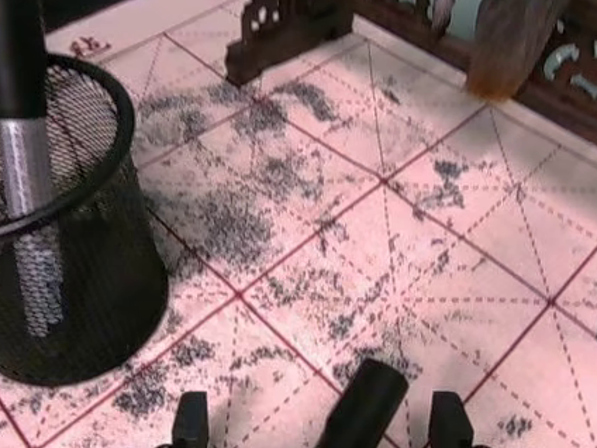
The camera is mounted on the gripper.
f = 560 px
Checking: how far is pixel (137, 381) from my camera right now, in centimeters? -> About 21.9 cm.
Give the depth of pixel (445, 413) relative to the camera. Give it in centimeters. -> Depth: 15.1 cm.
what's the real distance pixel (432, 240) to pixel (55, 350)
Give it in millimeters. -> Close to 173 mm.
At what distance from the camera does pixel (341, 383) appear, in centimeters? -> Approximately 22.1 cm.
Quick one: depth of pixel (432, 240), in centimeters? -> Looks like 26.9 cm.
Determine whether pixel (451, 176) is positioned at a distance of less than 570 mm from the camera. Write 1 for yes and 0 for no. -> 1
